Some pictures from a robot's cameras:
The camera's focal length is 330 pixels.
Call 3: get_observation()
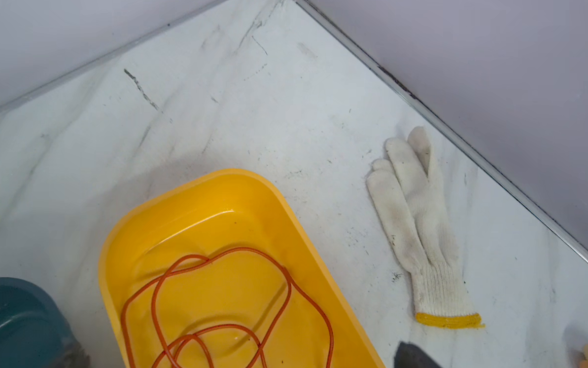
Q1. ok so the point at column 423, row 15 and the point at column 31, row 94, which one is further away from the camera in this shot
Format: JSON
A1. {"value": "point at column 423, row 15"}

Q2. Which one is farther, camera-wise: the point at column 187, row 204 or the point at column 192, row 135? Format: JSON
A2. {"value": "point at column 192, row 135"}

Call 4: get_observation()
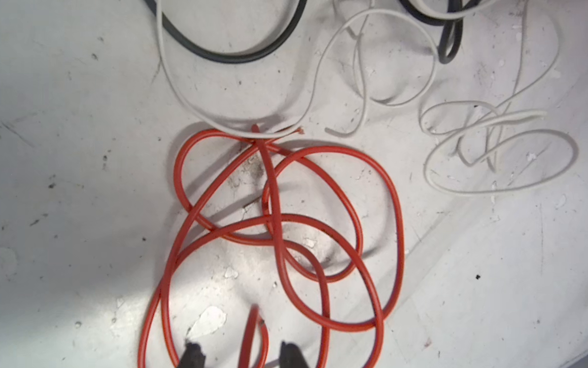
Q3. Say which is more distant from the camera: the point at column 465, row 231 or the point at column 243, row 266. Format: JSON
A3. {"value": "point at column 465, row 231"}

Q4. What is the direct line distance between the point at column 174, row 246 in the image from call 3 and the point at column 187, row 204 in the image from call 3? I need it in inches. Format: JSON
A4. {"value_in": 1.8}

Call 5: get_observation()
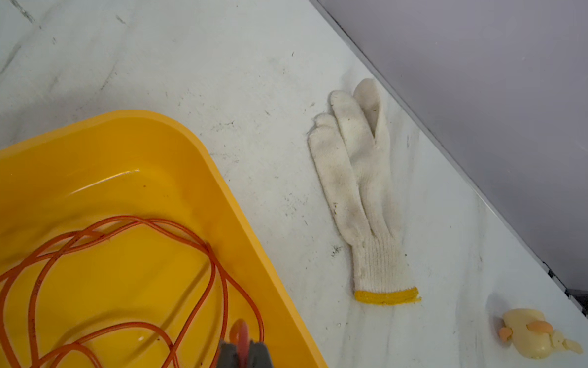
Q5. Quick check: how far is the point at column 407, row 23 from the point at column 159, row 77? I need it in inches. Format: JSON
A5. {"value_in": 12.3}

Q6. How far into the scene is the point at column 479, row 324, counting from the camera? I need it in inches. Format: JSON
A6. {"value_in": 14.3}

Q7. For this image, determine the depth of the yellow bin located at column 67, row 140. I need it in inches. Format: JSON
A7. {"value_in": 7.1}

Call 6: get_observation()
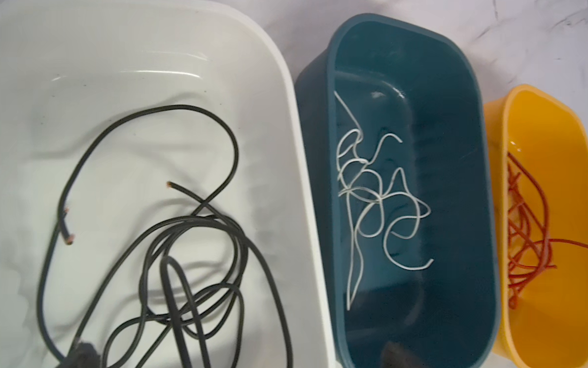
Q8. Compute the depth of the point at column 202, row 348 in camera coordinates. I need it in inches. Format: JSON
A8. {"value_in": 8.4}

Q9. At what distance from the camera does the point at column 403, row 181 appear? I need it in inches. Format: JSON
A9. {"value_in": 13.4}

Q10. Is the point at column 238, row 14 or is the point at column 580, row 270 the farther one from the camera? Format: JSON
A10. {"value": "point at column 580, row 270"}

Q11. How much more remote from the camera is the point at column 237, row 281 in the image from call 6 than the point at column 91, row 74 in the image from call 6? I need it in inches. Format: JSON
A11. {"value_in": 1.8}

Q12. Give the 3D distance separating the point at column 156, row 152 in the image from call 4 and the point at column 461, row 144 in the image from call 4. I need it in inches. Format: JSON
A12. {"value_in": 6.2}

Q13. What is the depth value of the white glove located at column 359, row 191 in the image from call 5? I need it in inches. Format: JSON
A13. {"value_in": 13.1}

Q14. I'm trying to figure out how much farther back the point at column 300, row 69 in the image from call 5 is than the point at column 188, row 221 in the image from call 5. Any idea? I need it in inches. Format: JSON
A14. {"value_in": 4.3}

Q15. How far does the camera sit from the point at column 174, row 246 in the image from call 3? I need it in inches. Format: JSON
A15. {"value_in": 12.4}

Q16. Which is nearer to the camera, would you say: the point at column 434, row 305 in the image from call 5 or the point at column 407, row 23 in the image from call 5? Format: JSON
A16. {"value": "point at column 434, row 305 in the image from call 5"}

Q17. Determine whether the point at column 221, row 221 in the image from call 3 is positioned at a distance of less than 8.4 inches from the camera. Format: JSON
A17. {"value": false}

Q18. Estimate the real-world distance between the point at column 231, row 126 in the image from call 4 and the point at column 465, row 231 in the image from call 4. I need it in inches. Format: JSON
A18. {"value_in": 5.7}

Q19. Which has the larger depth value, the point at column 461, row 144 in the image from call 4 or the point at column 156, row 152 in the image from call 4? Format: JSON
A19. {"value": "point at column 461, row 144 in the image from call 4"}

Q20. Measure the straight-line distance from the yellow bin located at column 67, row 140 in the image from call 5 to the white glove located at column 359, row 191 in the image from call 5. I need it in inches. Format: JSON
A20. {"value_in": 9.8}

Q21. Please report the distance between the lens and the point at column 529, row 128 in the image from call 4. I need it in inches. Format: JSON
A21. {"value_in": 8.4}

